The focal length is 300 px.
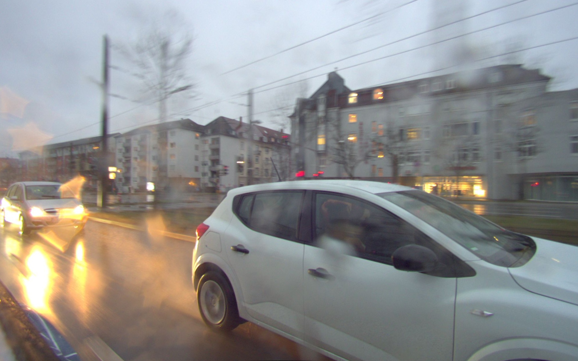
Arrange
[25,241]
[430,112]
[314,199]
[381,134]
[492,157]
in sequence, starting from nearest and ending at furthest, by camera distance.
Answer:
[314,199] < [25,241] < [492,157] < [430,112] < [381,134]

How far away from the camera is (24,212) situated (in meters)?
9.76

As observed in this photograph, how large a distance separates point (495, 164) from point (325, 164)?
22357mm

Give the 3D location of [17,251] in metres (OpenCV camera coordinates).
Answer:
(-8.47, 2.21, 9.51)

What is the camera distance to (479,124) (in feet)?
124

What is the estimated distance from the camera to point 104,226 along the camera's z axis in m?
11.2

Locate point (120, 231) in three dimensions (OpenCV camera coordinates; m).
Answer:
(-5.64, 1.74, 10.34)

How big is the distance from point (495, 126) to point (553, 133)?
293 inches

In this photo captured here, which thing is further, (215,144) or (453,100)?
(215,144)

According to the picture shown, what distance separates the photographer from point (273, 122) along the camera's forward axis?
2039 centimetres

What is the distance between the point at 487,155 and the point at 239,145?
55.4m

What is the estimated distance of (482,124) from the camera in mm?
37798

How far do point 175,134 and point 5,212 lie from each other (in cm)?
6405

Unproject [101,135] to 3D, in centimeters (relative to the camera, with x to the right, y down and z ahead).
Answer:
(-879, -206, 1442)

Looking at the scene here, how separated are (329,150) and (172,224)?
39823 millimetres

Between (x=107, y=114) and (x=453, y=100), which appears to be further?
(x=107, y=114)

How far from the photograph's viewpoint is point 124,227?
10.3m

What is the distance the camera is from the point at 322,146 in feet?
157

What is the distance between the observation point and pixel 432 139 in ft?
134

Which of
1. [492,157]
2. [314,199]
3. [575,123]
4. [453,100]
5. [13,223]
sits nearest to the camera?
[314,199]

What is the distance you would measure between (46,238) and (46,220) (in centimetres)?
56

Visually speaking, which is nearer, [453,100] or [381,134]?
[453,100]

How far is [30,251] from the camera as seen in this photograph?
9.61 meters
